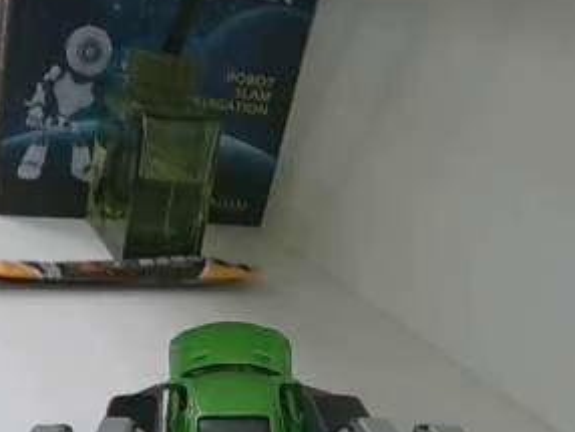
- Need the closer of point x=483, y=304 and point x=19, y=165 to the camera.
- point x=483, y=304
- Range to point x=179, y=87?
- 442 millimeters
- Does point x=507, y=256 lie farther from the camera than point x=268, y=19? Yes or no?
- no
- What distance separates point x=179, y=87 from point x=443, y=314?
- 188 millimeters
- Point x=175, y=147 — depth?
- 425 millimeters
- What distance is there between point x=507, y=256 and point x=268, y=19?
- 233 millimeters
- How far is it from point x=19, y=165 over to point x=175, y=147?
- 116 millimeters
